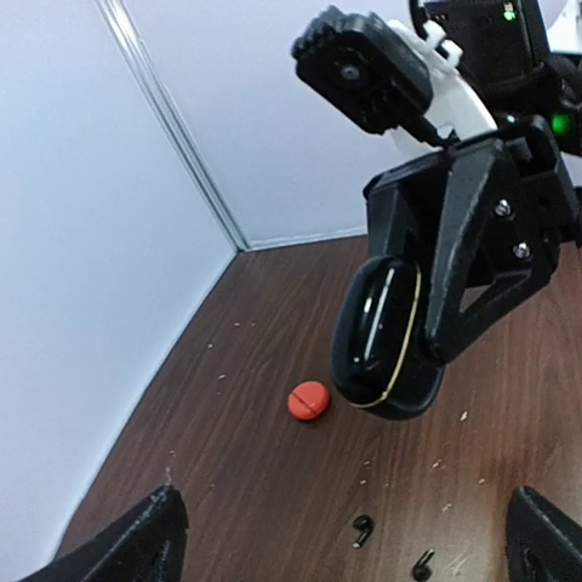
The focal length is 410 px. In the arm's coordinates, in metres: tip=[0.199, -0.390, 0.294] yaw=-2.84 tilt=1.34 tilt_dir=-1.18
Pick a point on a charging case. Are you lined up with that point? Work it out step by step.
Charging case: pixel (380, 340)
Spot straight below the gripper: below the image
Offset right in the image: about 0.014 m
Offset up in the image: about 0.049 m
Image right, in the arm's axes = (cos(yaw), sin(yaw)) = (cos(-2.84), sin(-2.84)) = (-0.955, -0.297)
Image up, in the arm's axes = (-sin(yaw), cos(yaw)) = (0.297, -0.955)
Move = offset right * image right + offset up * image up = 0.014 * (-0.955, -0.297) + 0.049 * (0.297, -0.955) = (0.001, -0.051) m
New position = tip + move = (0.199, -0.390) + (0.001, -0.051) = (0.200, -0.441) m
Length of the move = sqrt(0.001^2 + (-0.051)^2) = 0.051 m
Lined up (within 0.02 m)? 0.051 >= 0.02, so no
